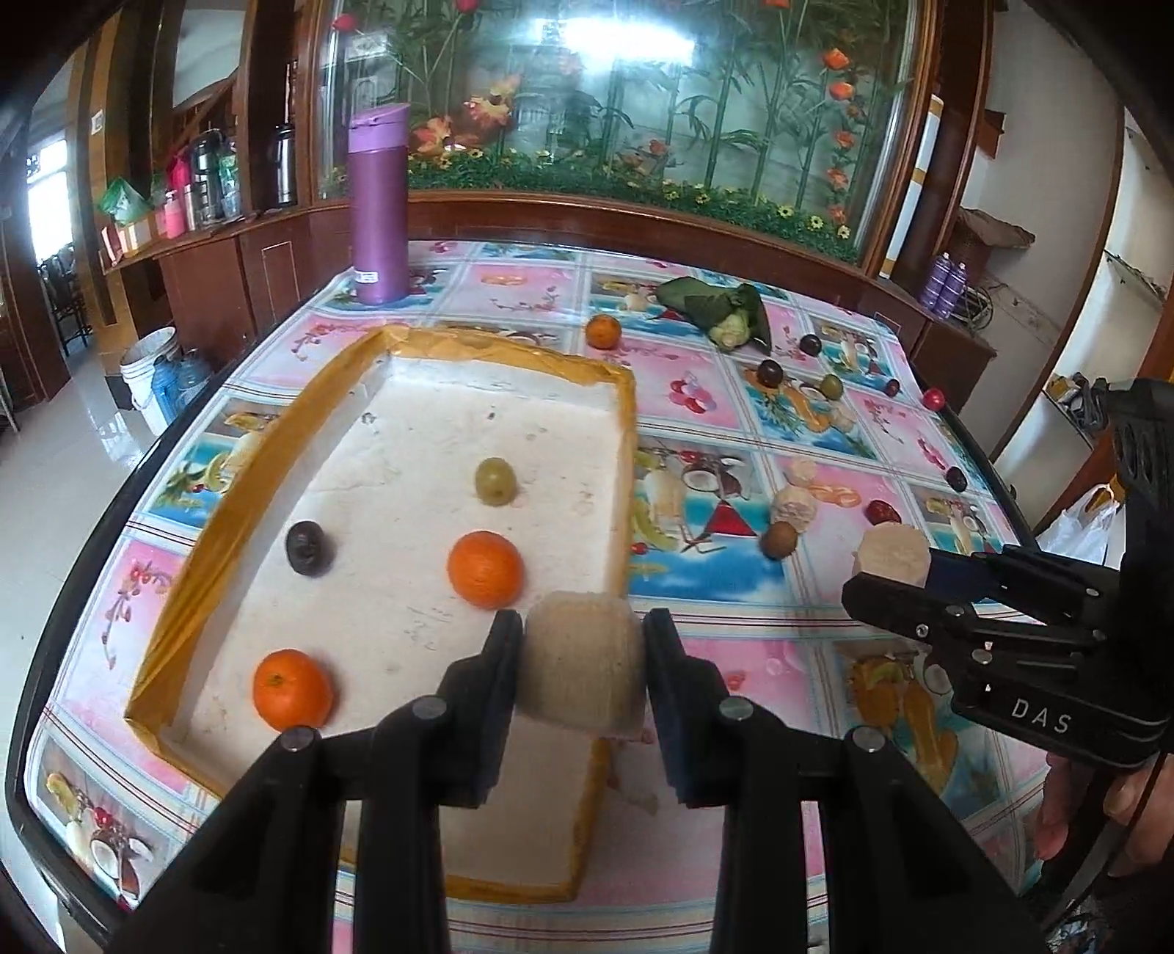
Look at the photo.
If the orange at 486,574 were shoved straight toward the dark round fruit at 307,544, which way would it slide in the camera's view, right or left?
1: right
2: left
2
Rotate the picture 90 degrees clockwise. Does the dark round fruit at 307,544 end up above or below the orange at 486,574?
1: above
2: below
1
